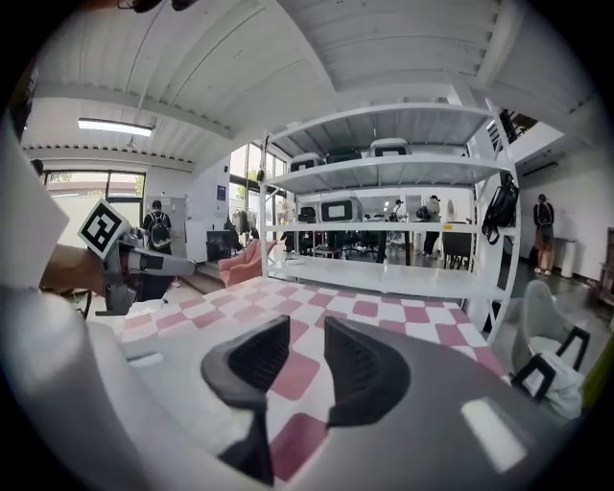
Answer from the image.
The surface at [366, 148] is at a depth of 1.3 m.
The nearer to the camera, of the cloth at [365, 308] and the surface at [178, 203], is the cloth at [365, 308].
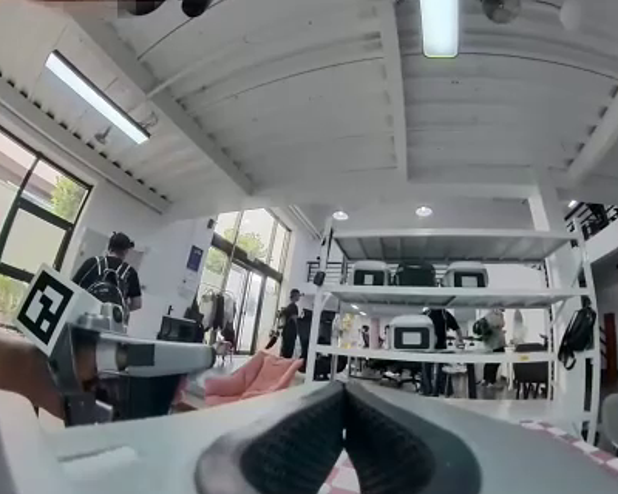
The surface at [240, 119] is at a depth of 2.2 m.
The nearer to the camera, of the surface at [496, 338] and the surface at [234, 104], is the surface at [234, 104].
